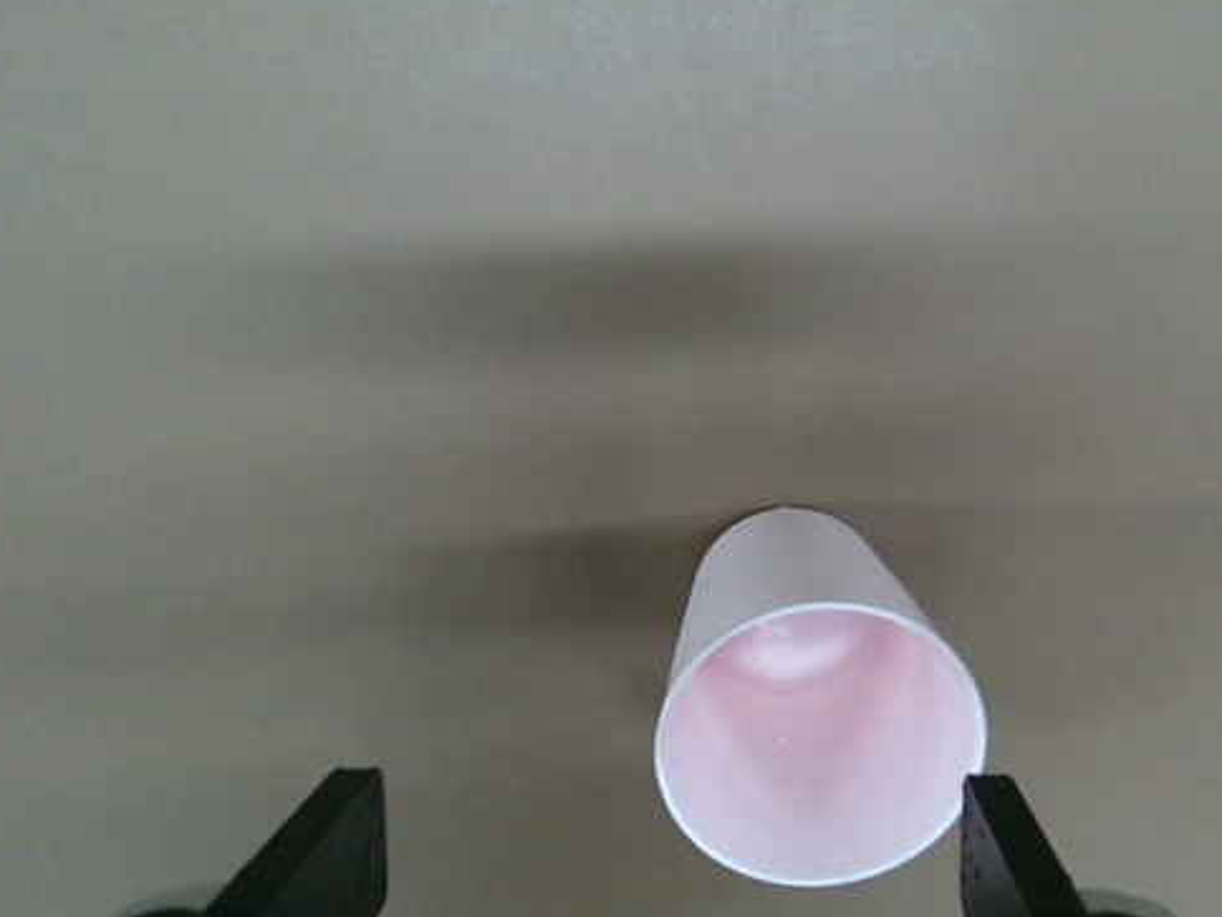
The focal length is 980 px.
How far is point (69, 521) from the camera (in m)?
0.279
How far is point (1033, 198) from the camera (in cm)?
27.0
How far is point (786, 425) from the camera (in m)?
0.286
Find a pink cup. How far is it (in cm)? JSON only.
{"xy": [819, 741], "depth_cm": 28.3}
